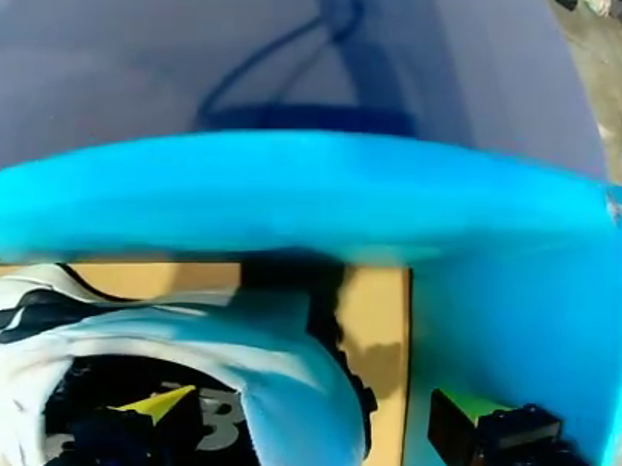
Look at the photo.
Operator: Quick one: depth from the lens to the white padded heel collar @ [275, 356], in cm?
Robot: The white padded heel collar @ [275, 356] sits about 8.3 centimeters away.
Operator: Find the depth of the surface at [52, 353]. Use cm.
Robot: Estimated at 6.7 centimeters.
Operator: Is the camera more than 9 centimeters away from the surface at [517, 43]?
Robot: yes
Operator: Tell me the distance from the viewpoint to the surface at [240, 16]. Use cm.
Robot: It's 19.9 centimeters away.
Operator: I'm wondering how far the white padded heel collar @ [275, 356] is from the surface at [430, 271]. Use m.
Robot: approx 0.097 meters
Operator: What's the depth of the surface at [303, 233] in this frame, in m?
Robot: It's roughly 0.075 meters from the lens.
